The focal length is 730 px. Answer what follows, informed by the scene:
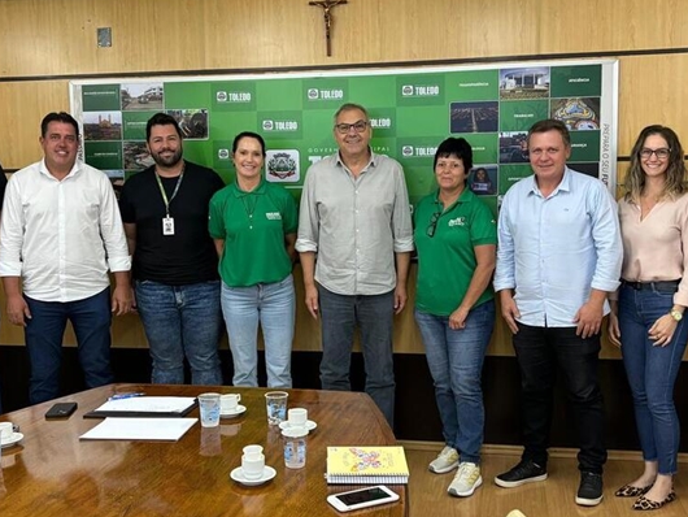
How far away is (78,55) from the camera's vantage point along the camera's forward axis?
4245 millimetres

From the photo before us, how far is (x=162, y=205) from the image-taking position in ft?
12.4

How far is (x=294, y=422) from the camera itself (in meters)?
2.04

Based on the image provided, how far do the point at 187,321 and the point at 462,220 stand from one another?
1519 mm

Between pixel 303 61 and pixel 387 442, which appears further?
pixel 303 61

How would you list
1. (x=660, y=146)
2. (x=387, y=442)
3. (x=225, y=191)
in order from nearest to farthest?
(x=387, y=442) → (x=660, y=146) → (x=225, y=191)

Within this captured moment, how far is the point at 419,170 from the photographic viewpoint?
3.98 meters

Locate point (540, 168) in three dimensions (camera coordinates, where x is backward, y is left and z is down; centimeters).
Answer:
(-326, -87, -40)

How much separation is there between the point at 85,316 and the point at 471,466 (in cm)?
205

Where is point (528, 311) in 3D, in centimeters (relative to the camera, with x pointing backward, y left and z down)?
(-335, -84, 24)

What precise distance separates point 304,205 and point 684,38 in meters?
2.08

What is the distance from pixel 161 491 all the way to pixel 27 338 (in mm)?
2282

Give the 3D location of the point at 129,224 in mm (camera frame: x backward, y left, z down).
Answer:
(-3922, 1153, -184)

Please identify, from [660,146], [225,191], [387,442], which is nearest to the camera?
[387,442]

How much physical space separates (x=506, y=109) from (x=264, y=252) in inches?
58.4

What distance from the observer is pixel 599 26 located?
3764 mm

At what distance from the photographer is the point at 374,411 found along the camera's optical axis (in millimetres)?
2302

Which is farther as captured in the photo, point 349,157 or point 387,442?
point 349,157

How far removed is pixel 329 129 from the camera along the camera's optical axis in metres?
4.08

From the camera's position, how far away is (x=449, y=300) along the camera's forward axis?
352 cm

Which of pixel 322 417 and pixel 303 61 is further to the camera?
pixel 303 61

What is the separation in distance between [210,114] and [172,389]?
203 centimetres

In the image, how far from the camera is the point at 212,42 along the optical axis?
4.12 m
